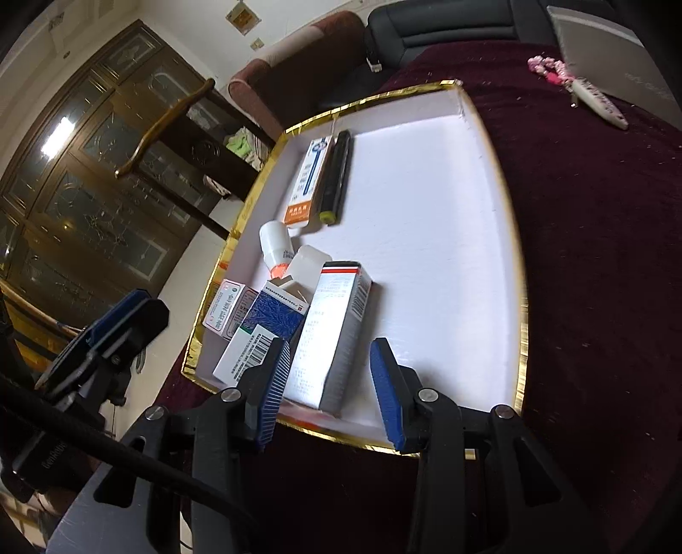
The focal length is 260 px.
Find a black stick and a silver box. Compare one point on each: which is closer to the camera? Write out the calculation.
Black stick: at (336, 177), depth ≈ 23.9 cm
Silver box: at (333, 328), depth ≈ 14.7 cm
Depths: 14.7 < 23.9
Answer: silver box
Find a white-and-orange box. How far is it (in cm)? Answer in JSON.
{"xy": [309, 181], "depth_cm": 24.4}
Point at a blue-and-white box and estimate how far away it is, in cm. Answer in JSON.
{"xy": [264, 333], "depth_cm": 15.9}
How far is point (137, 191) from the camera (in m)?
2.09
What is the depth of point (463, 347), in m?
0.13
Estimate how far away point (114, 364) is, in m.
0.09
